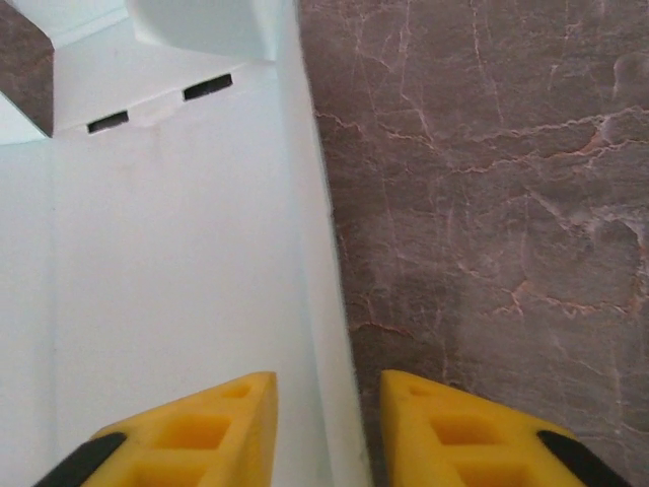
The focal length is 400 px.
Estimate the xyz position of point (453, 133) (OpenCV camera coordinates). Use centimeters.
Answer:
(4.1, -3.5, 12.9)

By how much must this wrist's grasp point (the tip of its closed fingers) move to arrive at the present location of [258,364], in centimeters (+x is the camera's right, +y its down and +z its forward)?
(-2.3, 0.5, 3.4)

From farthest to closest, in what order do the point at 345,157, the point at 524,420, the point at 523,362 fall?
1. the point at 345,157
2. the point at 523,362
3. the point at 524,420

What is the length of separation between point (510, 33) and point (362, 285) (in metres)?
0.097

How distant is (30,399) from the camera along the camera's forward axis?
0.466 ft

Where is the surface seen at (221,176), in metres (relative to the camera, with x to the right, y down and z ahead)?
(-0.038, -0.023, 0.142)

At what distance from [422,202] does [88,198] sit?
126mm

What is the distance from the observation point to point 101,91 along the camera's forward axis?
161 mm

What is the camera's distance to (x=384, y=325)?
123 mm

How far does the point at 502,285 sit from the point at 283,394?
0.075m

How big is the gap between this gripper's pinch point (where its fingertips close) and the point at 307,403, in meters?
0.033

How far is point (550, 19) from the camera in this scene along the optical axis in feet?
0.424

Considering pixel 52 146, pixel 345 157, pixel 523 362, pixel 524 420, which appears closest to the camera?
pixel 524 420

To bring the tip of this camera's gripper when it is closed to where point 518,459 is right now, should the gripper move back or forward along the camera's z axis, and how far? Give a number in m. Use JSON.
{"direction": "back", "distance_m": 0.035}

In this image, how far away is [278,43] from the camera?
0.148m

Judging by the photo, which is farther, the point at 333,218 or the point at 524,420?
the point at 333,218

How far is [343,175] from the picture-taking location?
0.440ft

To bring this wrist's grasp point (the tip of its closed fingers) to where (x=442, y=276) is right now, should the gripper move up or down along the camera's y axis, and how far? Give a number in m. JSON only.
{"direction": "up", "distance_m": 0.024}

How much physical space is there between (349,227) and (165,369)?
0.255ft

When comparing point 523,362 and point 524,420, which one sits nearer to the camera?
point 524,420

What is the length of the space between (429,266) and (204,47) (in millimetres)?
119

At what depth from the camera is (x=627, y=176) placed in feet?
0.382

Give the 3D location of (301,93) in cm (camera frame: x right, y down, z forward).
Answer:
(-1.0, -5.3, 14.2)

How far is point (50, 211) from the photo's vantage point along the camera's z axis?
155 mm

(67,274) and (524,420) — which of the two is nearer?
(524,420)

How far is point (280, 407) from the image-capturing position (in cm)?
12.3

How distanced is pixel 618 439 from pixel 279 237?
0.369 feet
